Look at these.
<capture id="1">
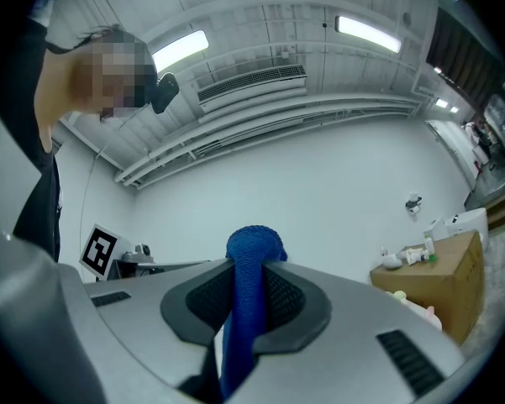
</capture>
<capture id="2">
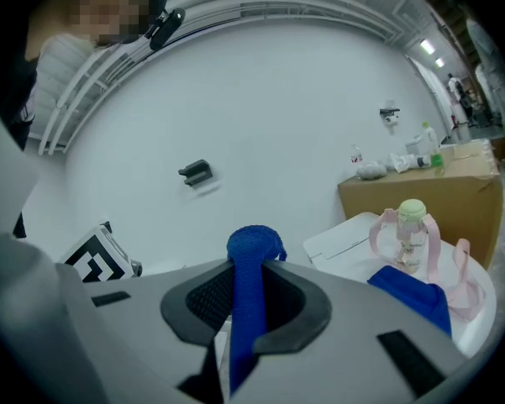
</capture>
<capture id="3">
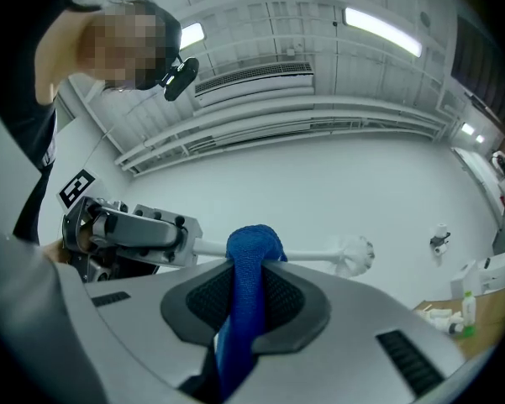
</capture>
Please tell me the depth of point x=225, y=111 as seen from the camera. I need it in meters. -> 1.15 m.
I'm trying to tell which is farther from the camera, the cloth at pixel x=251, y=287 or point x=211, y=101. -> Point x=211, y=101.
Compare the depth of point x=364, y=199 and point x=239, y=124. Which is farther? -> Point x=239, y=124.
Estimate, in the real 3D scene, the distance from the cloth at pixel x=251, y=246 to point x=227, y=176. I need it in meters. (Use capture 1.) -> 1.59 m.
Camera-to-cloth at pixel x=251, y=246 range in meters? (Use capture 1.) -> 0.10 m.
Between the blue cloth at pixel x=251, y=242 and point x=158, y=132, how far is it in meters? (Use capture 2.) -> 1.10 m.
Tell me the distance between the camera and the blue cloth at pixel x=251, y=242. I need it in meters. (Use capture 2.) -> 0.10 m.
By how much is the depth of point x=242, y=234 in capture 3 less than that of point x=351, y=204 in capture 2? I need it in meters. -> 0.55 m.
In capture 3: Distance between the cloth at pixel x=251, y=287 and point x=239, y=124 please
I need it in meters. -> 1.53 m.
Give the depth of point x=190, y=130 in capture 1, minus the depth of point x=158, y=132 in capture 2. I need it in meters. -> 0.58 m.
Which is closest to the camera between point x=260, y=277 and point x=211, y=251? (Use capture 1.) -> Point x=260, y=277.
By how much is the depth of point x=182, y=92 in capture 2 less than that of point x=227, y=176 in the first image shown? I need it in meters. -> 0.90 m.
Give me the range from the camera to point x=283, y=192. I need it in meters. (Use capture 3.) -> 1.10 m.
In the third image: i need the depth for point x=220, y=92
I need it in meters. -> 1.06 m.
